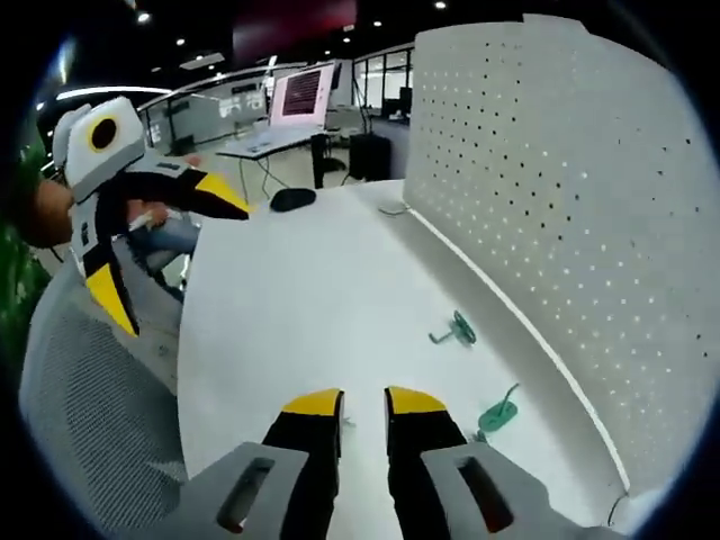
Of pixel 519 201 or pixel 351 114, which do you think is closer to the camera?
pixel 519 201

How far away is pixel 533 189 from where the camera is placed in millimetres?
204

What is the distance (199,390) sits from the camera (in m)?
0.19

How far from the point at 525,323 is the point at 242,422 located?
0.35 meters

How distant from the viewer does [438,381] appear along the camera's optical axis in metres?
0.21

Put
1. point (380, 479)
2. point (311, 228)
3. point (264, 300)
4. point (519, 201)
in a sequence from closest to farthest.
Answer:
point (380, 479)
point (519, 201)
point (264, 300)
point (311, 228)

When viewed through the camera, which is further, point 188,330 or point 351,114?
point 351,114

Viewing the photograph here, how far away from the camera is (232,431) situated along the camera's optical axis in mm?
162

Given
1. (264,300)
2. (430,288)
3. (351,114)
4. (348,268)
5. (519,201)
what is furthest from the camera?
(351,114)

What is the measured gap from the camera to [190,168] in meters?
0.13

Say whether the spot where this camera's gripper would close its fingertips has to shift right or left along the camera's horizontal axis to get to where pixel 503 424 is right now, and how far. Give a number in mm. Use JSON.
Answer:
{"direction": "right", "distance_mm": 120}

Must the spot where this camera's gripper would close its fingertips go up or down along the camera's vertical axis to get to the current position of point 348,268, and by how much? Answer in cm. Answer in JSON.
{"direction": "up", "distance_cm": 7.0}

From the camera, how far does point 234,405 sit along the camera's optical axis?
18.2 centimetres

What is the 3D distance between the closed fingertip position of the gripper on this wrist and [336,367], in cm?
10.9

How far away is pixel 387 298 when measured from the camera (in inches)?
11.60

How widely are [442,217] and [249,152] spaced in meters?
0.52

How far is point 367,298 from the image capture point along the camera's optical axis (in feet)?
0.96

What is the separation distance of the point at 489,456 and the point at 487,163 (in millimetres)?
315

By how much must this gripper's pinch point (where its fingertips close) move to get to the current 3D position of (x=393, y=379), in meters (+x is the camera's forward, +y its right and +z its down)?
(0.088, 0.017, 0.043)

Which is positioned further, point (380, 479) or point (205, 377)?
point (205, 377)

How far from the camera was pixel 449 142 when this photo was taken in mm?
301

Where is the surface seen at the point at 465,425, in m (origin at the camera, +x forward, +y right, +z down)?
(0.177, 0.095, 0.138)

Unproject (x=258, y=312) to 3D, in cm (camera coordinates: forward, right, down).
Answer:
(27.0, -12.9, 4.1)

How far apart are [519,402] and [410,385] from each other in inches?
4.94

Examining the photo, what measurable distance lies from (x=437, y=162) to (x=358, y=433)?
390 millimetres

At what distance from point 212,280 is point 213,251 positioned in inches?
3.26

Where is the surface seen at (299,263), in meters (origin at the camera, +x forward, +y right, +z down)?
(0.339, -0.093, -0.022)
